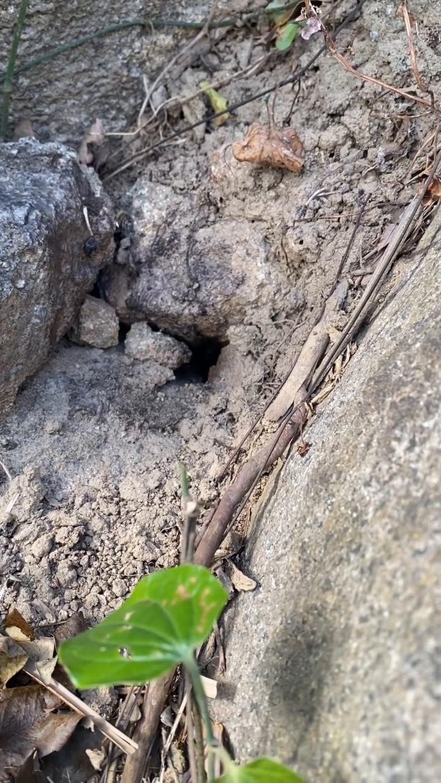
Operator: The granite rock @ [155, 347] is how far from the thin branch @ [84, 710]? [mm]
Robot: The real-world distance between the thin branch @ [84, 710] and the granite rock @ [155, 347] is approximately 277 mm.
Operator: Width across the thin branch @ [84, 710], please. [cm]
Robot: The span of the thin branch @ [84, 710] from edge to edge is 0.7 cm.
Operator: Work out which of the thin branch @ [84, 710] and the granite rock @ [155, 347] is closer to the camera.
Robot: In the depth comparison of the thin branch @ [84, 710] and the granite rock @ [155, 347], the closer one is the thin branch.
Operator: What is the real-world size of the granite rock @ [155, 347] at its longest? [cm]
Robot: The longest measurement of the granite rock @ [155, 347] is around 5.2 cm.
